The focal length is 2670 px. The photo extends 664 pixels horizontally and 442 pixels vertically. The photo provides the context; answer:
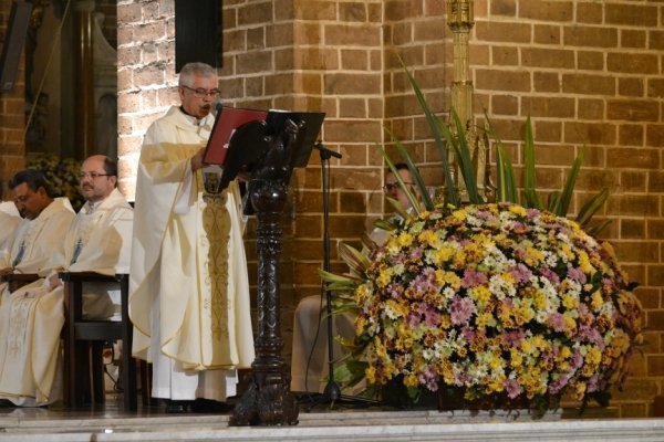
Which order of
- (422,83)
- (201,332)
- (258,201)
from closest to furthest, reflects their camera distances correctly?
(258,201) → (201,332) → (422,83)

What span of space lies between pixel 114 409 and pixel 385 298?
2.39 metres

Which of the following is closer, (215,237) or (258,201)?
(258,201)

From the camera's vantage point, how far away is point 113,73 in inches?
1121

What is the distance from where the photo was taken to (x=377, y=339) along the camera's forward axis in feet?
39.7

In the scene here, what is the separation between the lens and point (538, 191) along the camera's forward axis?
1614 centimetres

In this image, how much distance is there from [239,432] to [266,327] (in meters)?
1.16

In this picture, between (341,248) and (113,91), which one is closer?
(341,248)

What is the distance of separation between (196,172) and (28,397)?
2374mm

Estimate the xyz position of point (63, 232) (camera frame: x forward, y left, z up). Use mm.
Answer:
(16584, 1670, -72)

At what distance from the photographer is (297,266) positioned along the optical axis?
53.1 feet

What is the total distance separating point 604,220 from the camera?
54.3 ft

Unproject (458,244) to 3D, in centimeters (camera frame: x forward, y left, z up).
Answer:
(1192, -57, -11)

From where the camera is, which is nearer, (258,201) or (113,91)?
(258,201)

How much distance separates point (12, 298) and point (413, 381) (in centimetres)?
449

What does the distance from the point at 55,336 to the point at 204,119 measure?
2137mm

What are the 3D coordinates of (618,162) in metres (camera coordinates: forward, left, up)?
(16.69, -1.79, 0.36)

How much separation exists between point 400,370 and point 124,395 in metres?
2.54

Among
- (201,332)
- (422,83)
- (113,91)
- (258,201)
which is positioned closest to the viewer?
(258,201)

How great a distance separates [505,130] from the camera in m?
16.2

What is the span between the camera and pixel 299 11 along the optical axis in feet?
53.3

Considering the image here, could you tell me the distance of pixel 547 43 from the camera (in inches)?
647

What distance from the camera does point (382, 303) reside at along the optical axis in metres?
12.1
